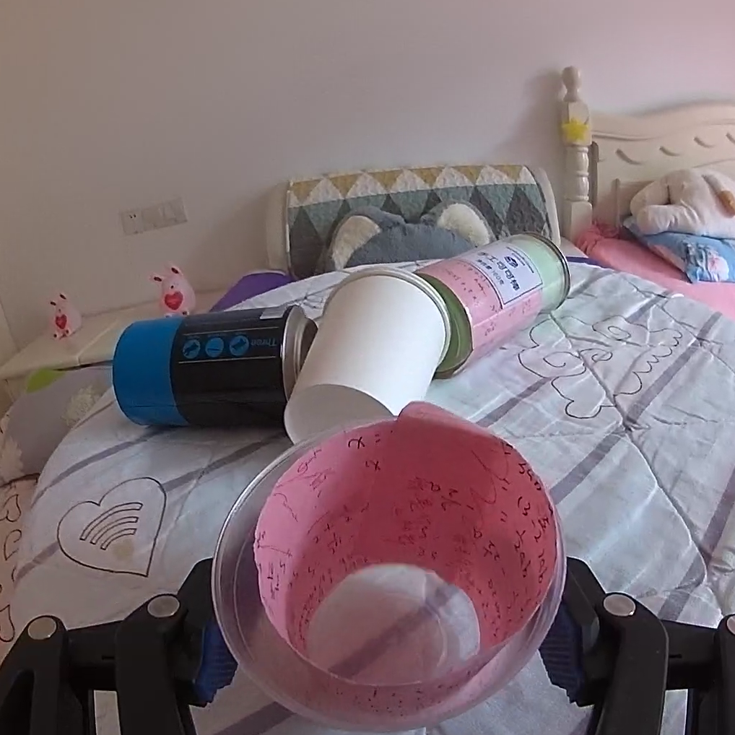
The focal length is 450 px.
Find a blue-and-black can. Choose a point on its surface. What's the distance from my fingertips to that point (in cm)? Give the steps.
Where the fingertips would meet: pixel (386, 518), depth ≈ 13.1 cm
Blue-and-black can: pixel (214, 368), depth ≈ 21.2 cm
Ahead = object depth − fingertip depth = 21.2 − 13.1 = 8.1 cm
Right of the fingertips ≈ -8.6 cm
Down from the fingertips ≈ -5.2 cm
Straight-line distance = √(ahead² + right² + down²) = √(8.1² + (-8.6)² + (-5.2)²) = 12.9 cm
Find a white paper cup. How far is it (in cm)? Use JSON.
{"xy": [383, 329], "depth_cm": 20.4}
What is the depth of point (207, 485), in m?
0.20
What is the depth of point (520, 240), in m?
0.30
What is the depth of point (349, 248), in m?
0.98
